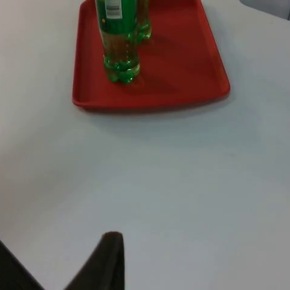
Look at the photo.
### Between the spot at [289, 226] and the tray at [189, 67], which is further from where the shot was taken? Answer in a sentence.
For the tray at [189, 67] versus the spot at [289, 226], the deeper object is the tray at [189, 67].

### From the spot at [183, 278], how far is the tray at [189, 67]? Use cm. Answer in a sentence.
Measured in 3D, the distance from the spot at [183, 278] to the tray at [189, 67] is 37.9 cm.

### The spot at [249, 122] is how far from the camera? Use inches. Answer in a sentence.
Looking through the camera, the spot at [249, 122] is about 21.8 in away.

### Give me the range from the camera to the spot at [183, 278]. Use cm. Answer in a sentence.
The estimated depth of the spot at [183, 278] from the camera is 39.7 cm.

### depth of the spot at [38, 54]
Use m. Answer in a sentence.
The spot at [38, 54] appears at a camera distance of 0.704 m.

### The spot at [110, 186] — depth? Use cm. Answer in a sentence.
The estimated depth of the spot at [110, 186] from the camera is 48.4 cm.

